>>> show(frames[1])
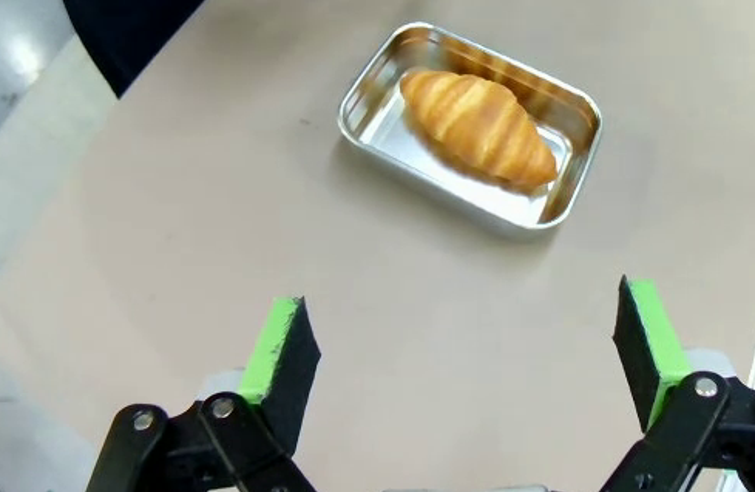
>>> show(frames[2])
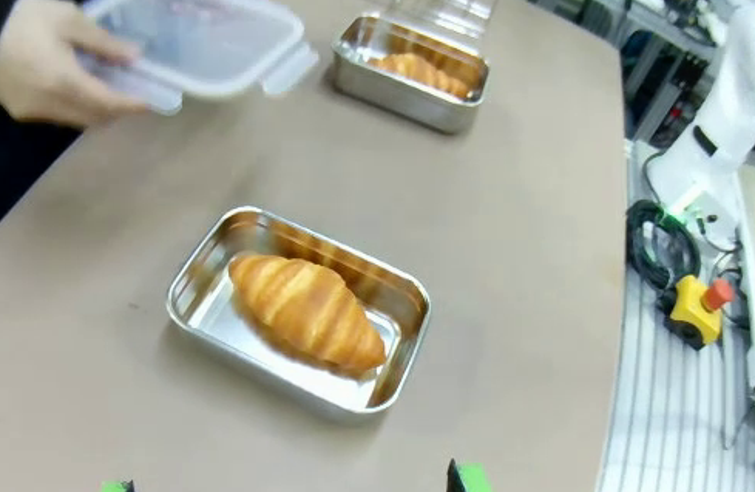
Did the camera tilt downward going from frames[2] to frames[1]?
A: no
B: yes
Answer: B
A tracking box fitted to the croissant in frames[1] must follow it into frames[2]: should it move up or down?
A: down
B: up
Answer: A
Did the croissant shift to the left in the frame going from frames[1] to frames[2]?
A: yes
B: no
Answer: A
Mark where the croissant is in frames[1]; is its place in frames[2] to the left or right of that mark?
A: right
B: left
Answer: B
